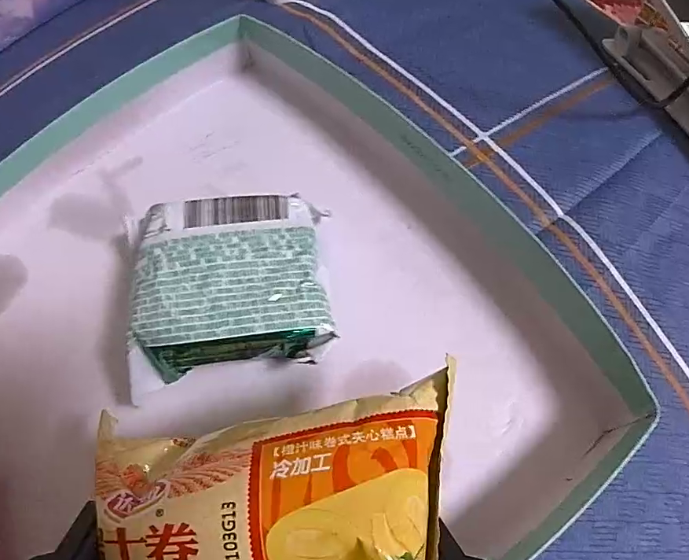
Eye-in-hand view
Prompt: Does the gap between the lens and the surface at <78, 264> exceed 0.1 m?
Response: yes

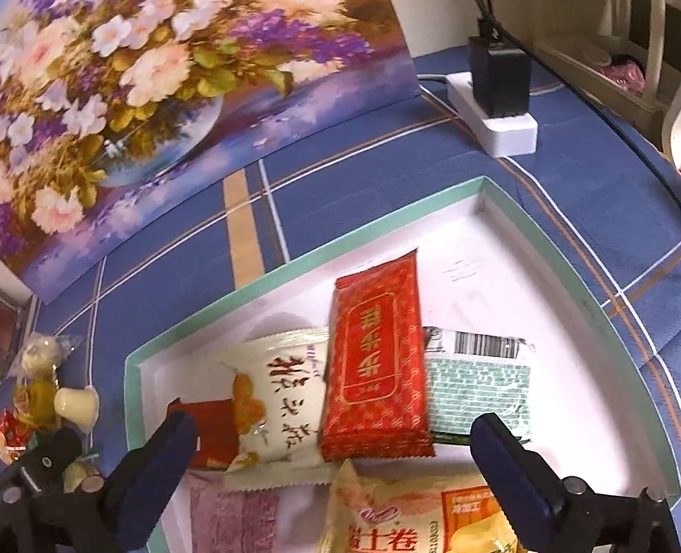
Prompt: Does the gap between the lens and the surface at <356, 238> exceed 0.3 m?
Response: no

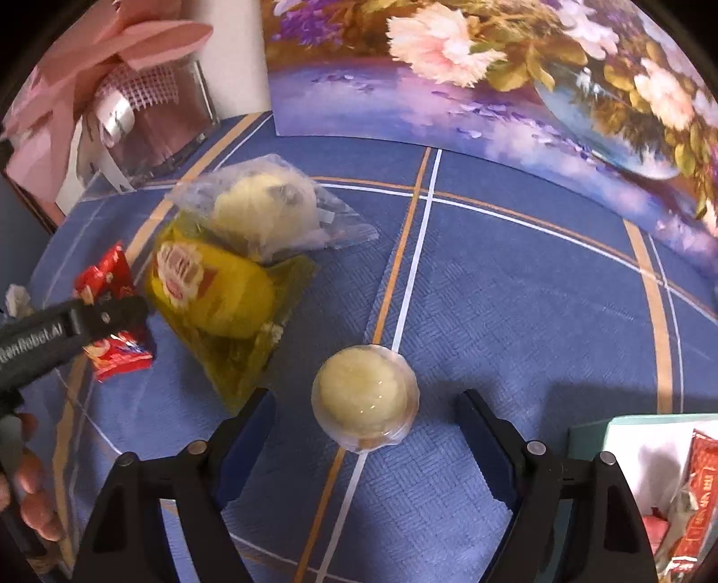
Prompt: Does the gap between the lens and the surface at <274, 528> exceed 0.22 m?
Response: no

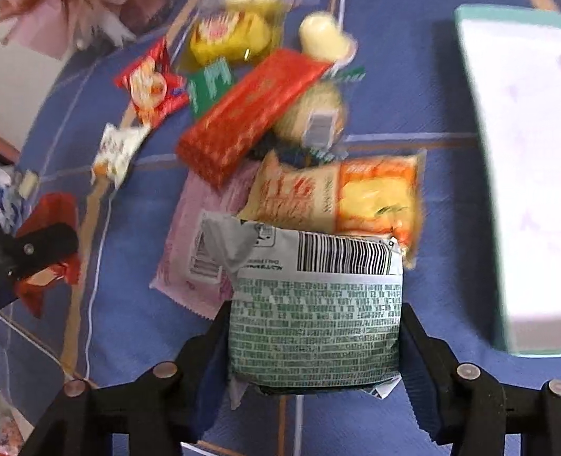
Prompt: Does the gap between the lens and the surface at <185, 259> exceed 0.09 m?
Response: yes

